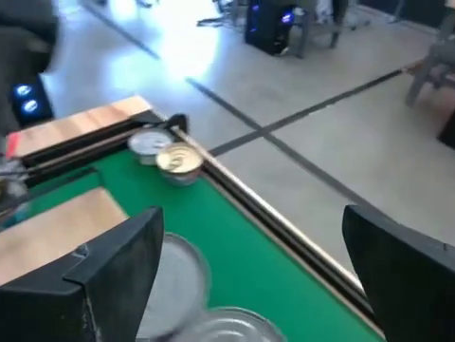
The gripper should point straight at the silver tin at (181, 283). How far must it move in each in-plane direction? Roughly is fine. left 50 millimetres, down 109 millimetres
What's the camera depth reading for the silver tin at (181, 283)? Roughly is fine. 238 millimetres
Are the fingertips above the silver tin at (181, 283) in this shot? yes
